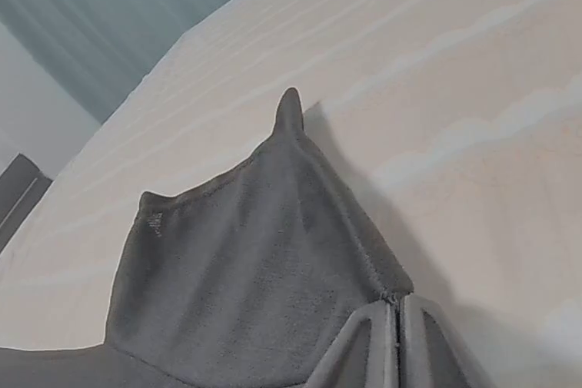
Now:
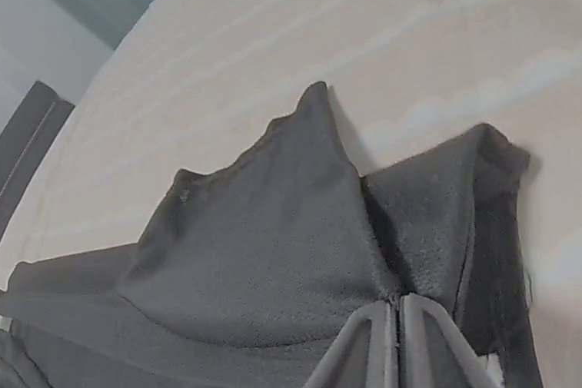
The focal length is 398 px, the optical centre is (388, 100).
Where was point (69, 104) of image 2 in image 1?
[50, 179]
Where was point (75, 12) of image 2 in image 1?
[67, 86]
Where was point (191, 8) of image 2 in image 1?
[152, 120]
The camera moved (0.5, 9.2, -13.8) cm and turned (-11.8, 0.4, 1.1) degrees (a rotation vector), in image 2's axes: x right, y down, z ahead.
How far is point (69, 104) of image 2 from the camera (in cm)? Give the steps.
Same point in image 1: (50, 179)
Lens distortion: too large to triangulate
Depth by eye ≈ 187.2 cm
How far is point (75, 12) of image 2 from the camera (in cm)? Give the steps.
Same point in image 1: (67, 86)
Lens distortion: too large to triangulate
Depth by eye ≈ 203.7 cm
